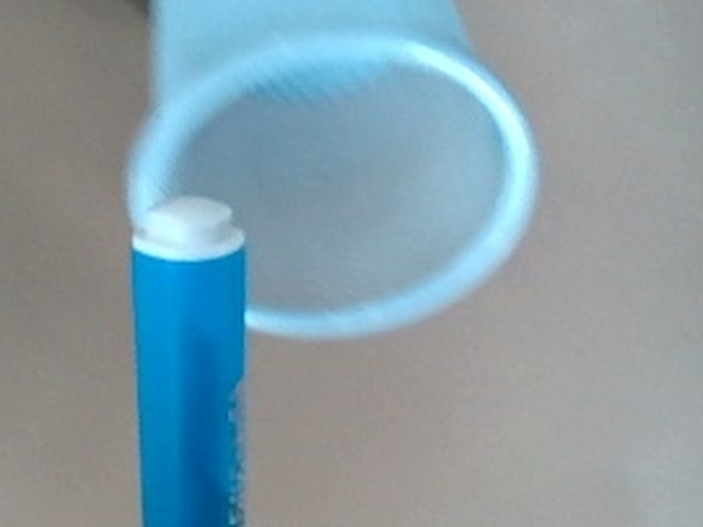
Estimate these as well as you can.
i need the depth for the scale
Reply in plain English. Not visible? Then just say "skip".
skip
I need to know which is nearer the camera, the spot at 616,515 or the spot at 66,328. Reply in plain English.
Should be the spot at 66,328.
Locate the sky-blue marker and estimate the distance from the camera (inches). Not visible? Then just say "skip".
193,458, 5.2 inches
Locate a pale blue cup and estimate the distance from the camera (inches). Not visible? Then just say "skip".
328,94, 12.2 inches
